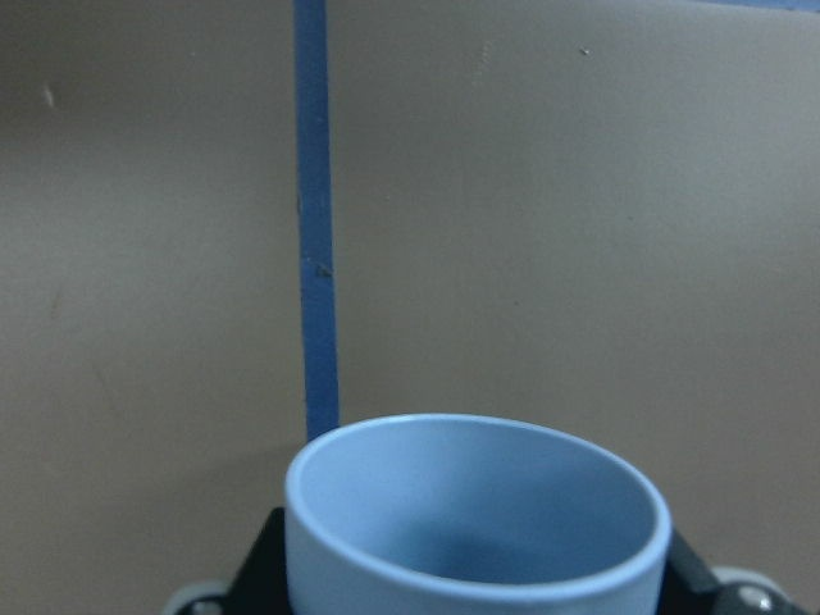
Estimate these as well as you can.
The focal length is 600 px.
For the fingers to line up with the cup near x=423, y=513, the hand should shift 9 mm left.
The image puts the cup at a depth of 160 mm.
